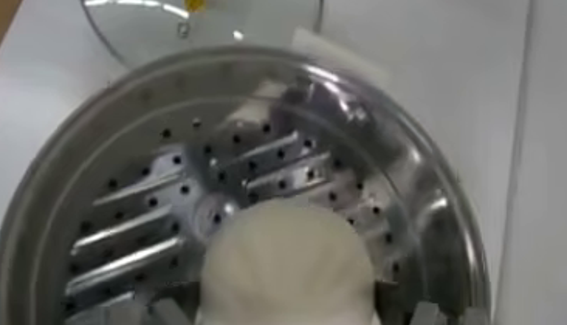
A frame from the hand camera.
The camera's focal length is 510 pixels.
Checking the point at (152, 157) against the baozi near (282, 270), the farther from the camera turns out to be the point at (152, 157).
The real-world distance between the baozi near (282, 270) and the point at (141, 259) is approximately 0.16 metres.
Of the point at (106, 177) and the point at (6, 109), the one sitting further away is the point at (6, 109).
